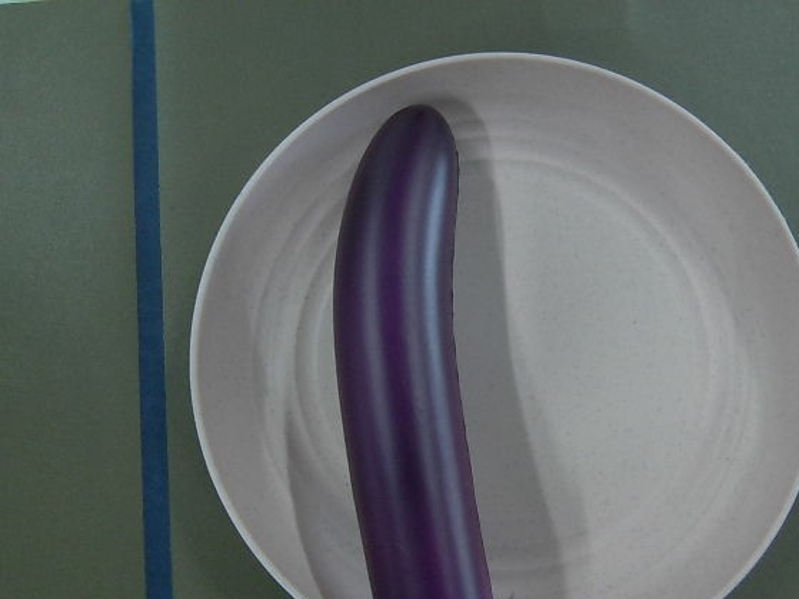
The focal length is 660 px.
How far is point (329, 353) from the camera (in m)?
0.260
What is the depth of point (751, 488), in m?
0.249
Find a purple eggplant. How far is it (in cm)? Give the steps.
Location: (405, 435)
Edges: (342, 406), (459, 395)
Span in pixels = sqrt((459 - 342)^2 + (406 - 395)^2) = 118 px
Real span ≈ 4.0 cm
Depth = focal length * real span / span in pixels = 660 * 4.0 / 118 = 22.4 cm
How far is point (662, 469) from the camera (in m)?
0.260
